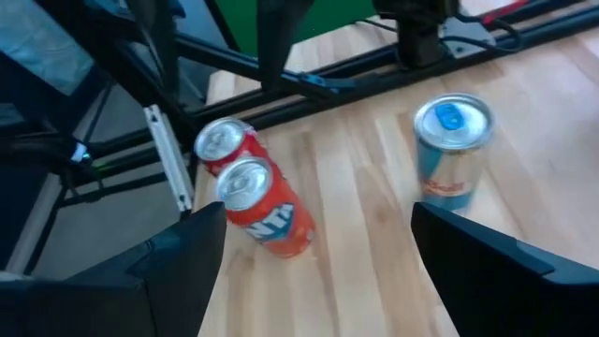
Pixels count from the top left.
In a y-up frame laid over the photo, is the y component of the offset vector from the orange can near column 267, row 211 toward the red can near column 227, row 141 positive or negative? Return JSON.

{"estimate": "positive"}

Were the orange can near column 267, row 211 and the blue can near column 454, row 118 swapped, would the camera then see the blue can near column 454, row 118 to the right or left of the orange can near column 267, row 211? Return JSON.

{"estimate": "left"}

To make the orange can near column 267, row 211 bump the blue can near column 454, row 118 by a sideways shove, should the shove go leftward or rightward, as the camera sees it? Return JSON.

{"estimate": "rightward"}

